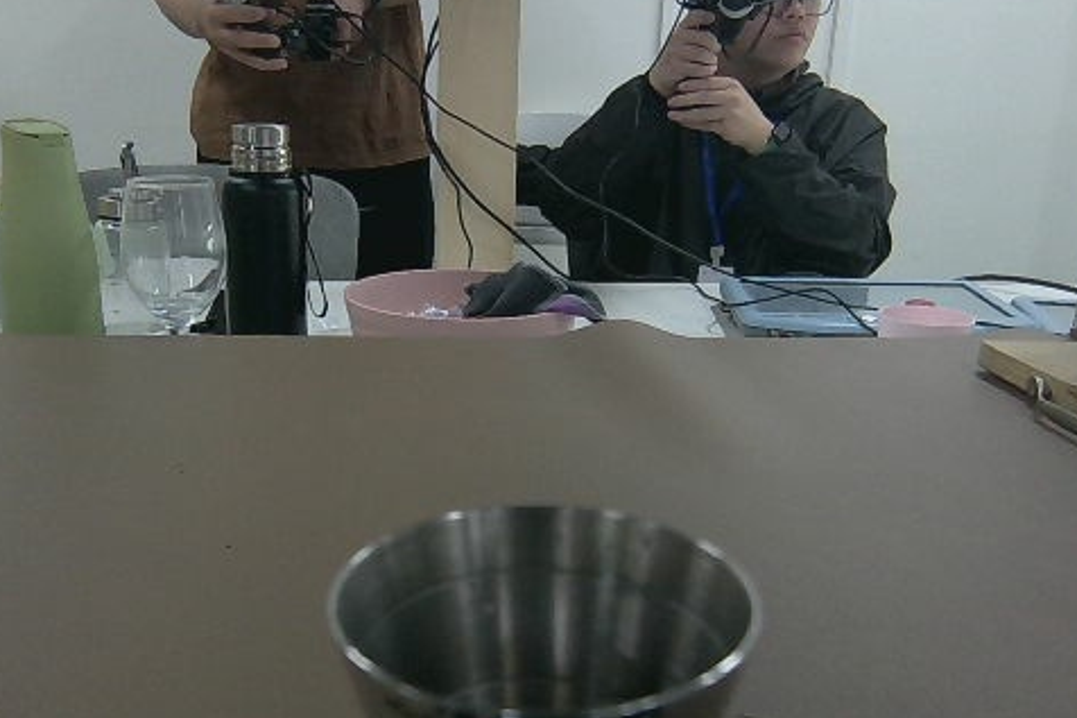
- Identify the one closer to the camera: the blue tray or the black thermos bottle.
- the black thermos bottle
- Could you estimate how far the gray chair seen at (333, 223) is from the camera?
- approximately 1422 millimetres
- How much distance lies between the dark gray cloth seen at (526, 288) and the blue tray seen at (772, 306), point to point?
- approximately 450 millimetres
